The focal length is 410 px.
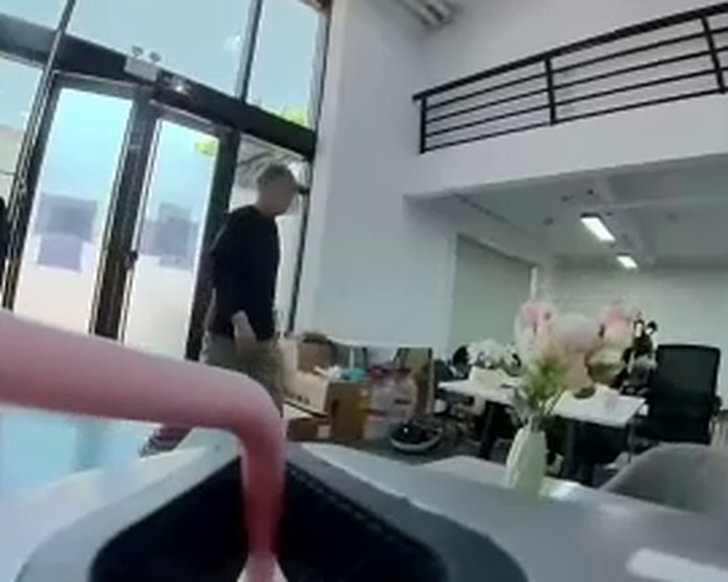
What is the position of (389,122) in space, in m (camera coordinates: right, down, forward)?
(0.341, -1.905, 4.456)

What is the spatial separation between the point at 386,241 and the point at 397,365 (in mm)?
1367

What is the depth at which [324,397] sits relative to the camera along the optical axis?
3.129 m

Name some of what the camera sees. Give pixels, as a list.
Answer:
- pink bent straw (57, 362)

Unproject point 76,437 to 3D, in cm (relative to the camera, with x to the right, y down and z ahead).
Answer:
(-164.6, 92.9, 197.3)

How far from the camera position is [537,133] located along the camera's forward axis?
3837mm

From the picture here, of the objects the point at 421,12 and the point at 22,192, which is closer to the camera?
the point at 22,192

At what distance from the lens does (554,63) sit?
372.6 centimetres

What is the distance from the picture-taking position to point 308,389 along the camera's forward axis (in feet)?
10.747

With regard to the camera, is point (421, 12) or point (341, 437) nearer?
point (341, 437)

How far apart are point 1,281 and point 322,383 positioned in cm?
240.2

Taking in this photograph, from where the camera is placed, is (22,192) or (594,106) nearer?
(22,192)

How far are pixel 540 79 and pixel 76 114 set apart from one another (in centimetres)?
429.5

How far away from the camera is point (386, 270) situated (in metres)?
4.544

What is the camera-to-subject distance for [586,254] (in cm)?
750.2

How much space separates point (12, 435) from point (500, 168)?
4.614m

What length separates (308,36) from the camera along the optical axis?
391.4 cm

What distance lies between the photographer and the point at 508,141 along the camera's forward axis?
13.238 ft
